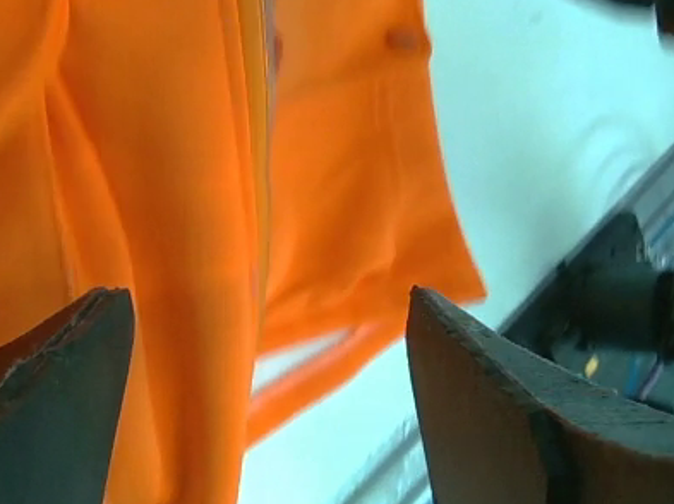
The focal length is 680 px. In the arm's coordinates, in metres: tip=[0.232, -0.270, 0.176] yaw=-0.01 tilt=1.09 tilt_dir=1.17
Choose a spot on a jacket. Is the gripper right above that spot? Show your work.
Jacket: at (180, 371)
Spot straight below the gripper: (165, 297)
Offset right in the picture ≈ 0.009 m
Offset up in the picture ≈ -0.022 m
Picture right, in the arm's axes = (cos(yaw), sin(yaw)) = (cos(-0.01), sin(-0.01)) = (1.000, -0.010)
Picture up, in the arm's axes = (-sin(yaw), cos(yaw)) = (0.010, 1.000)
Move = offset right × picture right + offset up × picture up = 0.009 × (1.000, -0.010) + (-0.022) × (0.010, 1.000) = (0.009, -0.022) m
Goal = tip + move = (0.232, -0.270) + (0.009, -0.022) = (0.241, -0.292) m
Distance to move = √(0.009² + (-0.022)²) = 0.024 m
Lined up (within 0.02 m)? 0.024 ≥ 0.02, so no
